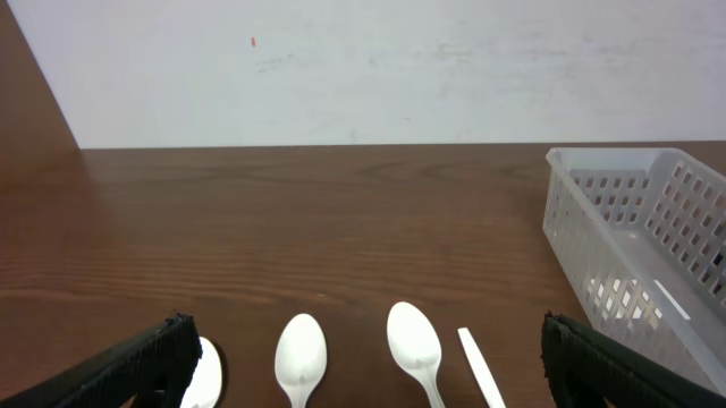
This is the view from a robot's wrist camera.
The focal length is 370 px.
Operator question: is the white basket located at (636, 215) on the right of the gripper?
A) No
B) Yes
B
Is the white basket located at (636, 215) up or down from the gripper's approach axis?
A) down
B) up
A
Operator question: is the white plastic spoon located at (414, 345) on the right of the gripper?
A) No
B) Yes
B
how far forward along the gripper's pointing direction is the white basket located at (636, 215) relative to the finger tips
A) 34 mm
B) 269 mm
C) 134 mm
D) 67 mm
B
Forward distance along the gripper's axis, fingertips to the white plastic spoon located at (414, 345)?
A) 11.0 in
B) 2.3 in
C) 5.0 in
C
